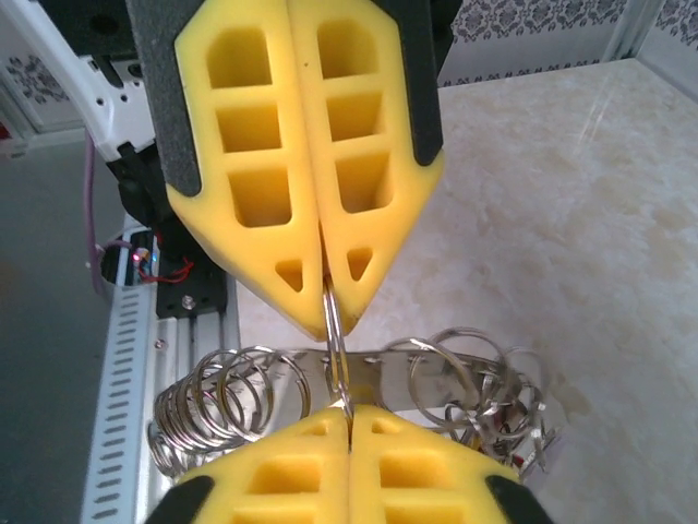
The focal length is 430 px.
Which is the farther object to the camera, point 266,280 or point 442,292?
point 442,292

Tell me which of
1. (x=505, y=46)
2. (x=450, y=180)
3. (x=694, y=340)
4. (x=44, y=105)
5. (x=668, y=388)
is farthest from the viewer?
(x=505, y=46)

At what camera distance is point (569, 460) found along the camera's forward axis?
1.111 ft

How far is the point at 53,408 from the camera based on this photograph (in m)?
0.38

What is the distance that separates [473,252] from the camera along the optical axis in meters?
0.47

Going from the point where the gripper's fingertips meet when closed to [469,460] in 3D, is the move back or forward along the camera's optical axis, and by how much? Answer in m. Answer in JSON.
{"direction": "back", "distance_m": 0.026}

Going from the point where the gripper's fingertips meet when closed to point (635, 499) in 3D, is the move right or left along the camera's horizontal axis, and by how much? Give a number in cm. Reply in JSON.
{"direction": "right", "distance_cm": 21.5}

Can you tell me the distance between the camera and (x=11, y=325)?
0.43 m

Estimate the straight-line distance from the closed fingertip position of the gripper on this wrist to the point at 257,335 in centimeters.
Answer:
33.8

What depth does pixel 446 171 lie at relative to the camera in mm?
562

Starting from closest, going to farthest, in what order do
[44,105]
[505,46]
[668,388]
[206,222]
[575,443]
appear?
[206,222], [575,443], [668,388], [44,105], [505,46]

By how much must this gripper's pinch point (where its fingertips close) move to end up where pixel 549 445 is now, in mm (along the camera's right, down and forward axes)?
(160, 109, 248)

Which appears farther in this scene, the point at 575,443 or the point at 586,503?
the point at 575,443

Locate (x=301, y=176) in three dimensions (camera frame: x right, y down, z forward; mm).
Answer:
(-8, -16, 76)

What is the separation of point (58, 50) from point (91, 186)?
0.341 ft

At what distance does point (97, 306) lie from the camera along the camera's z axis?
44.5cm

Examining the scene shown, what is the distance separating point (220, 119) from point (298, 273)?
3.1cm

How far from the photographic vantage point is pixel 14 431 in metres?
0.36

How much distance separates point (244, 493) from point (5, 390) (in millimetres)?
452

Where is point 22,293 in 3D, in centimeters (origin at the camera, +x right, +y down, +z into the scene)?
(-35.2, 2.8, 45.7)

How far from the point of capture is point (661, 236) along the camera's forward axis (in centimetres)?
48.0

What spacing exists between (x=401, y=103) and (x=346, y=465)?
0.207ft

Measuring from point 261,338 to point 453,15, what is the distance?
347 mm

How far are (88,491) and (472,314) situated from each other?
36.4 centimetres

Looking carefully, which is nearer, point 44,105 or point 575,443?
point 575,443

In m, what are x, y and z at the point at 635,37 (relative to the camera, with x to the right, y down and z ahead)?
(0.508, -0.407, 0.754)

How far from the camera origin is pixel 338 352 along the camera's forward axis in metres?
0.09
